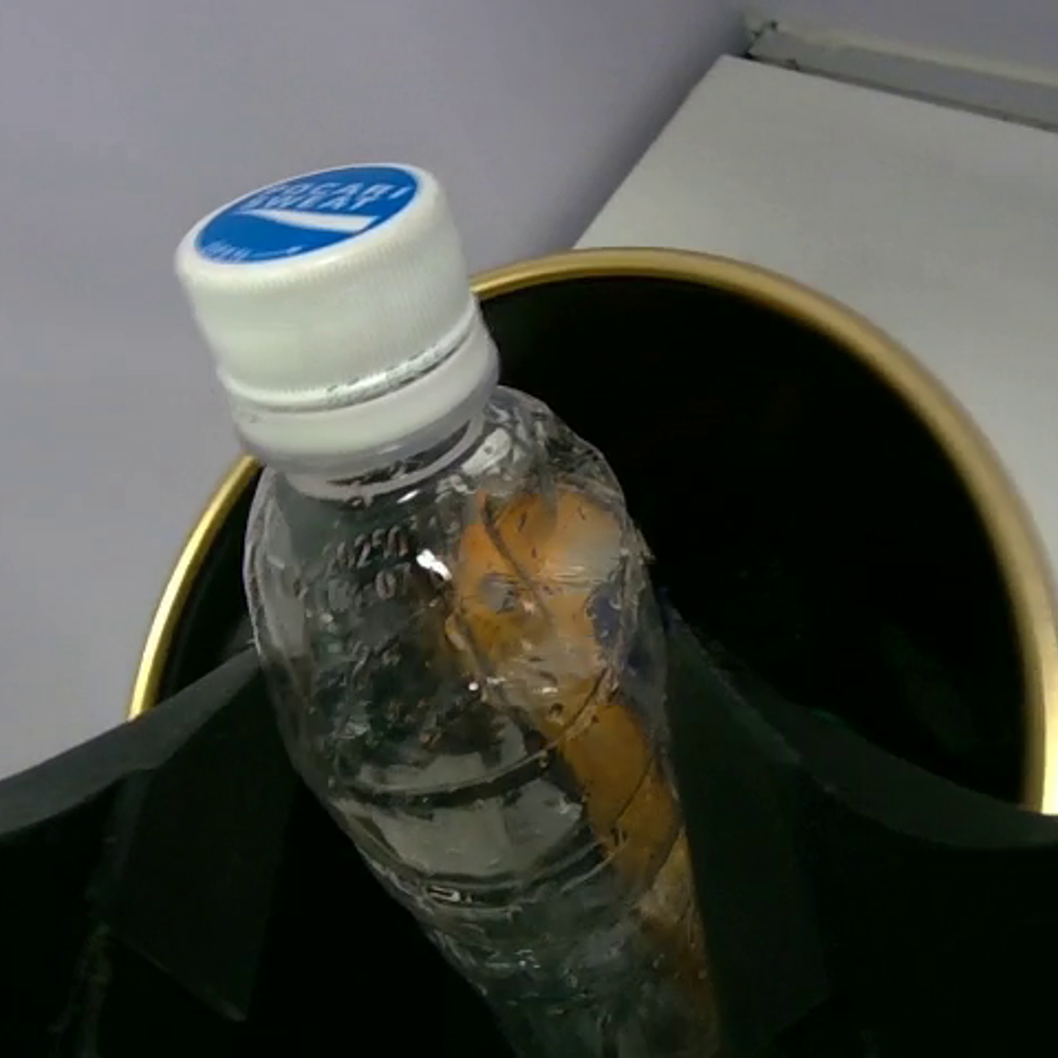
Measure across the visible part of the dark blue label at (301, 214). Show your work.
True size ≈ 2.5 cm
Opposite edges: (195, 244), (418, 183)
Size in pixels = √((418 − 195)² + (244 − 183)²) = 231 px
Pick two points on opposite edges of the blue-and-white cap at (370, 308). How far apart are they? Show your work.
True size ≈ 2.9 cm
Opposite edges: (216, 360), (465, 277)
Size in pixels = √((465 − 216)² + (360 − 277)²) = 262 px
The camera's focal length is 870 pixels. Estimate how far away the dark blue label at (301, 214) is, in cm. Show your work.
Distance from the camera = focal length × true size ÷ size in pixels = 870 × 2.5 ÷ 231 = 9.4 cm
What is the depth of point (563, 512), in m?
0.11
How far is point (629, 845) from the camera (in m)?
0.13
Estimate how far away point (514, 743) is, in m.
0.11
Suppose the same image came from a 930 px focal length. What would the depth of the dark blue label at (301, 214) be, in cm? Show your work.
Distance from the camera = focal length × true size ÷ size in pixels = 930 × 2.5 ÷ 231 = 10.1 cm
